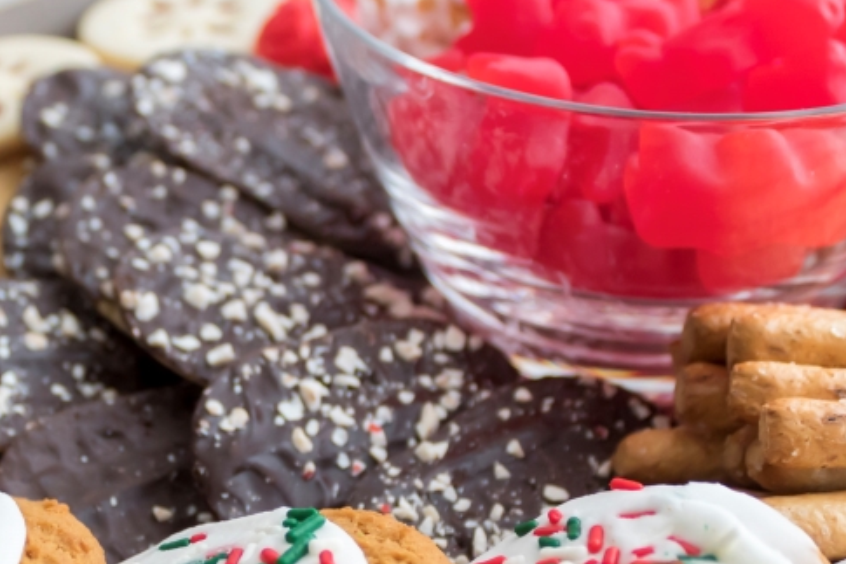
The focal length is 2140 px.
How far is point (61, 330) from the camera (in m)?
0.343
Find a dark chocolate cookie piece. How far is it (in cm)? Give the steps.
Location: (334, 411)
Endpoints: (197, 467), (498, 351)
Size in the image = √((498 - 197)² + (467 - 351)²) = 323 px
True size ≈ 4.7 cm
Depth = focal length × true size / size in the image = 2140 × 4.7 / 323 = 31.1 cm
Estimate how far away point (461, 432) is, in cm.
31.5
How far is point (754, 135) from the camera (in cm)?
29.0
